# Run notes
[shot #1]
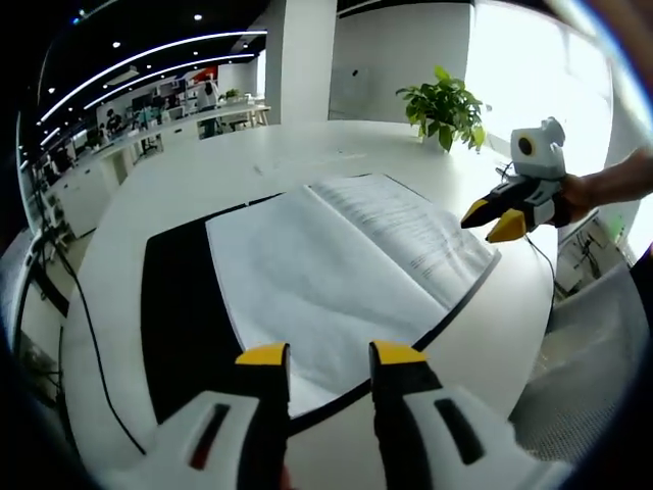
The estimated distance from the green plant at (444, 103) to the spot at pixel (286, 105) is 2322 mm.
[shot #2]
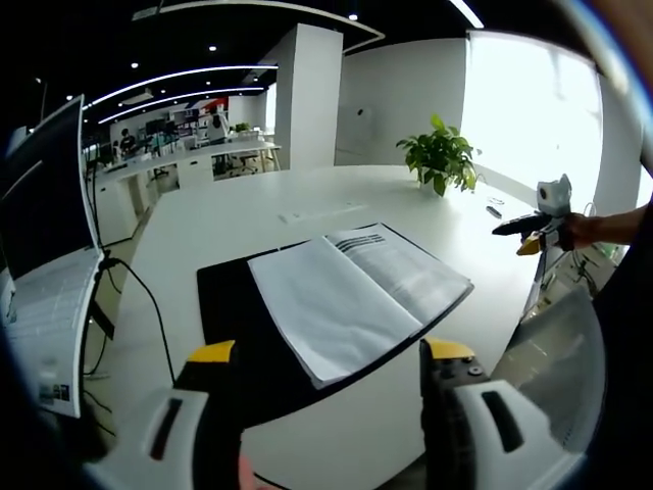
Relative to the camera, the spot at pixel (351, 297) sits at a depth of 344 mm.
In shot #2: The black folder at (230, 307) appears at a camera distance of 310 mm.
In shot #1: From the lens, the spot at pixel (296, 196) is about 342 mm away.
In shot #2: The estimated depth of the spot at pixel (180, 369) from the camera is 202 mm.
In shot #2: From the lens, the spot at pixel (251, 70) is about 4643 mm away.
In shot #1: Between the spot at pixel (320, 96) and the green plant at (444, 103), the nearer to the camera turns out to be the green plant at (444, 103).
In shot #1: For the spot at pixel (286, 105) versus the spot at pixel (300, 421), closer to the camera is the spot at pixel (300, 421).
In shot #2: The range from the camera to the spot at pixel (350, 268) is 404 mm.
